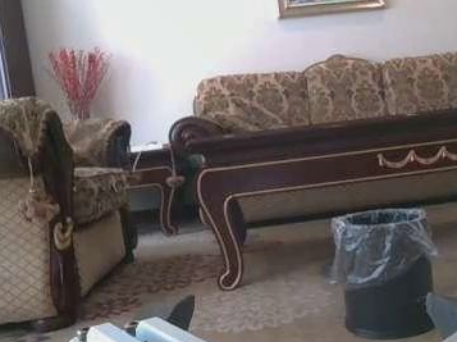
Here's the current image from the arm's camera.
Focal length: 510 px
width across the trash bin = 8.8 inches.
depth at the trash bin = 43.7 inches.
